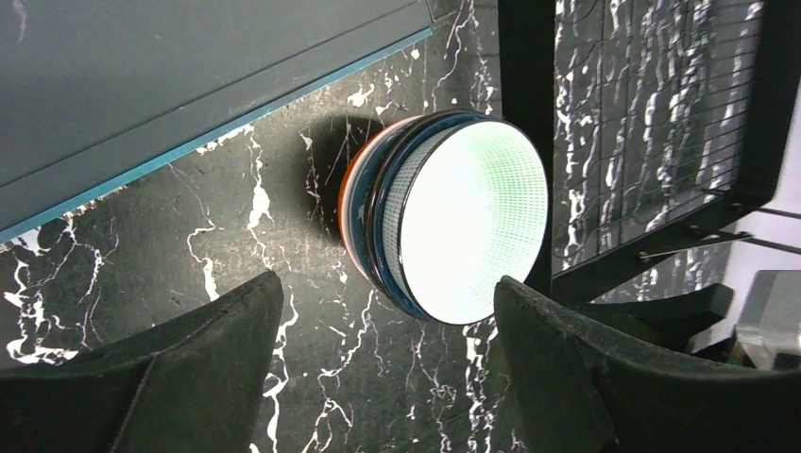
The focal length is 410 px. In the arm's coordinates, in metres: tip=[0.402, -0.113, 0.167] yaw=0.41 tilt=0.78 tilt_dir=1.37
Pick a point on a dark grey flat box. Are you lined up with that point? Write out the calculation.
Dark grey flat box: pixel (170, 85)
Spot straight below the gripper: (279, 206)
Error right in the picture ≈ -0.059 m
Error up in the picture ≈ 0.073 m
Picture right, in the arm's axes = (cos(yaw), sin(yaw)) = (cos(0.41), sin(0.41)) = (0.917, 0.399)
Picture up, in the arm's axes = (-sin(yaw), cos(yaw)) = (-0.399, 0.917)
Move = error right * picture right + error up * picture up = -0.059 * (0.917, 0.399) + 0.073 * (-0.399, 0.917) = (-0.083, 0.043) m
Goal = tip + move = (0.402, -0.113) + (-0.083, 0.043) = (0.319, -0.070) m
Distance to move = sqrt((-0.083)^2 + 0.043^2) = 0.093 m
Lined up (within 0.02 m)? 0.093 >= 0.02, so no
